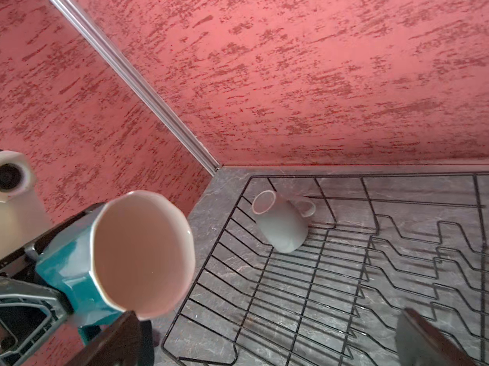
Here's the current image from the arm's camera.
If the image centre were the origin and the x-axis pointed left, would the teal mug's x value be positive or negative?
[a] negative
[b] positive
[b]

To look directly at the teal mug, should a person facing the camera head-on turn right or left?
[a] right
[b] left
[a]

